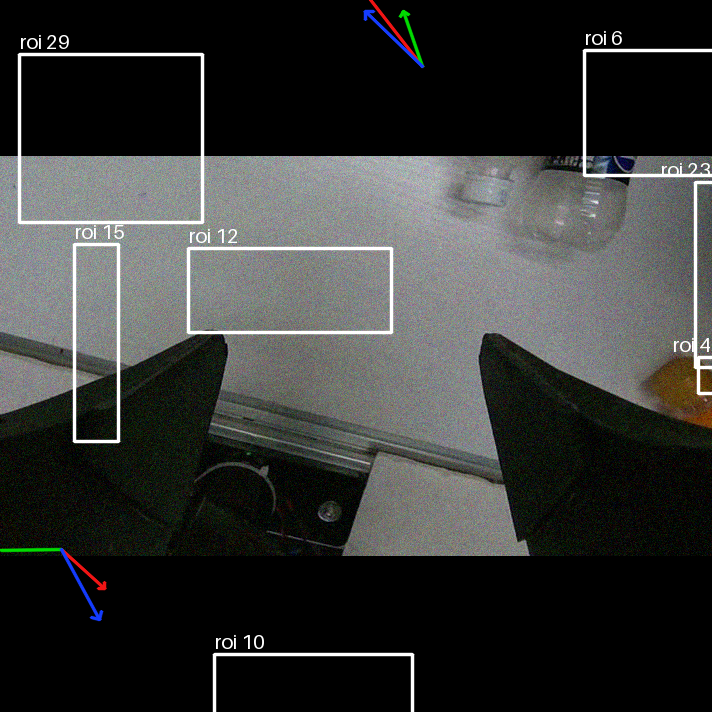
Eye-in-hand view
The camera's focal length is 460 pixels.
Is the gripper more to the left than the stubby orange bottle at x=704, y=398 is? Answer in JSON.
{"answer": true}
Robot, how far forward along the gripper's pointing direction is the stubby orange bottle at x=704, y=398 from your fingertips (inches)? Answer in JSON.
{"answer_in": 2.7}
